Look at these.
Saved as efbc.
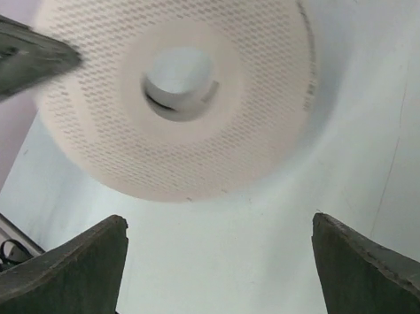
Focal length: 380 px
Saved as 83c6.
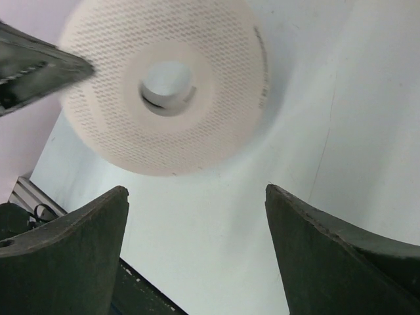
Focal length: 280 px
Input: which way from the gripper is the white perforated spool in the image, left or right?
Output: Left
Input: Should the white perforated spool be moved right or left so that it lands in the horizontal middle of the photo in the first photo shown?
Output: Right
